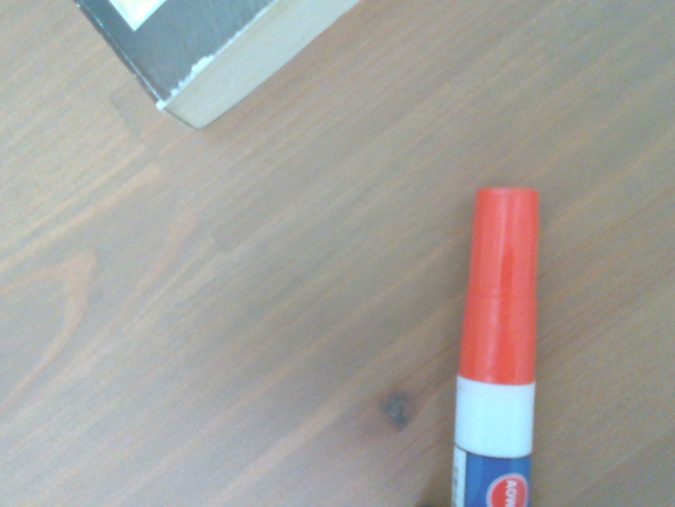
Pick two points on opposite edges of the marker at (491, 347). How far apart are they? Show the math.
Real size ≈ 1.4 cm
Edge pixels: (461, 346), (535, 349)
Apparent size = √((535 − 461)² + (349 − 346)²) = 74 px
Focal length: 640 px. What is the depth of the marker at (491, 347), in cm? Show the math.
Distance = focal length × real size ÷ apparent size = 640 × 1.4 ÷ 74 = 12.1 cm
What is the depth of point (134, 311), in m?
0.147
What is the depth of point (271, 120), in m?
0.143
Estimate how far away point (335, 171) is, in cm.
14.3
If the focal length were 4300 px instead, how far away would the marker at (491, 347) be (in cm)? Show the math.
Distance = focal length × real size ÷ apparent size = 4300 × 1.4 ÷ 74 = 81.4 cm
